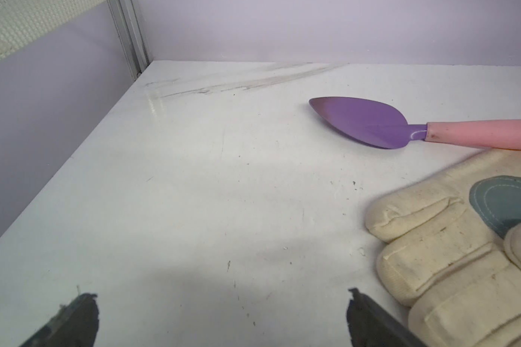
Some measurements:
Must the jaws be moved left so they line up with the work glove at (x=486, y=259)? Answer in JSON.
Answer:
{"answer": false}
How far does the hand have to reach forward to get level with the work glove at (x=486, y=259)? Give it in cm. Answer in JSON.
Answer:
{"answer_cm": 5.1}
